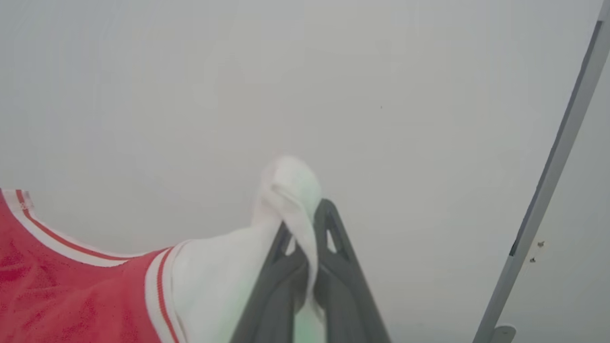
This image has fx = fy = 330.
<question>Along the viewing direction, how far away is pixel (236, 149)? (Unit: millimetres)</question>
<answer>495</answer>
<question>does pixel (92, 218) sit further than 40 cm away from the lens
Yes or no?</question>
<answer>yes</answer>
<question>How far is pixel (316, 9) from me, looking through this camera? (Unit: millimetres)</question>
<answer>375</answer>
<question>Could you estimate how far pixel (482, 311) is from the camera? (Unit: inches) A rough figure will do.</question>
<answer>23</answer>
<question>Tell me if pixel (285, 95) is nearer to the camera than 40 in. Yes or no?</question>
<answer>yes</answer>
